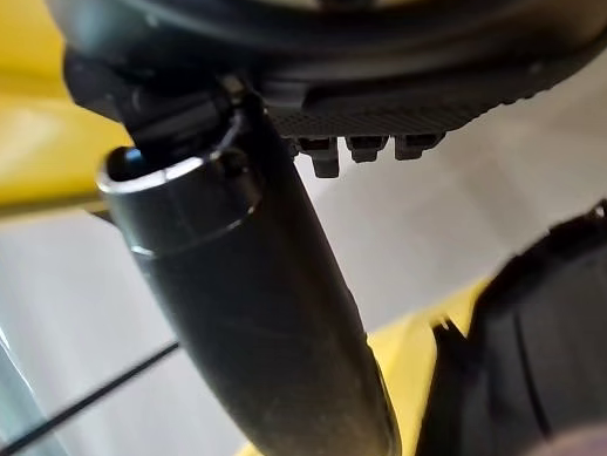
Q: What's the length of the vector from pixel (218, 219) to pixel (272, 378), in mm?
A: Somewhere around 33 millimetres.
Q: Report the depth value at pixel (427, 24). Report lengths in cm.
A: The camera is 4.9 centimetres from pixel (427, 24).
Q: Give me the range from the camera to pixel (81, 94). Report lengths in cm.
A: About 5.6 centimetres from the camera.
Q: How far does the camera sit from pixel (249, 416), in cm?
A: Pixel (249, 416) sits about 7.0 centimetres away.
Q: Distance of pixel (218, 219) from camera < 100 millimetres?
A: yep
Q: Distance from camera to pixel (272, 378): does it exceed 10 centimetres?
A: nope
